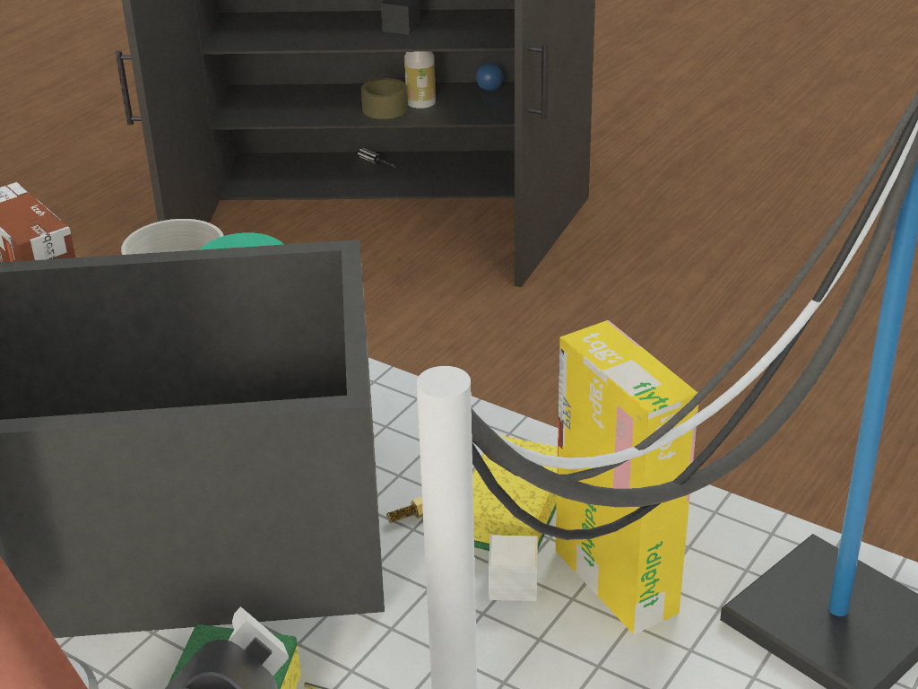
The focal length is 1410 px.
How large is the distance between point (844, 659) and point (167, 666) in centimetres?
42.6

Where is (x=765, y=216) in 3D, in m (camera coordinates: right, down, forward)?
(0.618, -0.258, 2.845)

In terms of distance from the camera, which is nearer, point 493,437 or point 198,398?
point 493,437

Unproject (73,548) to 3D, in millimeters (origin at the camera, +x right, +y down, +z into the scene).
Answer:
(-241, 128, 882)

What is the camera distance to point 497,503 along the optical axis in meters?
0.975

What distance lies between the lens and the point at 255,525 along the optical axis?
884 mm

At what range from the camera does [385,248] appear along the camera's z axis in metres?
2.773

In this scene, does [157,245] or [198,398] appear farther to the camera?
[157,245]

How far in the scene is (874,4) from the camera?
377.9 cm

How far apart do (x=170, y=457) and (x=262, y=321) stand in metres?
0.194

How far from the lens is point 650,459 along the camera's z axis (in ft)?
2.736

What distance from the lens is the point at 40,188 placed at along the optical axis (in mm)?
3014

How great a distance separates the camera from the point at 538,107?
251.0cm

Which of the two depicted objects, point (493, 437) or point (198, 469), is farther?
point (198, 469)

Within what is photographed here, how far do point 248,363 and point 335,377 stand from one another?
2.57 inches

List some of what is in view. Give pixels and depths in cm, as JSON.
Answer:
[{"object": "box", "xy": [613, 419], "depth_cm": 85.0}]

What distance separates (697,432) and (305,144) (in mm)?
1251

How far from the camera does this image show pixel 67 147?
3.176 m
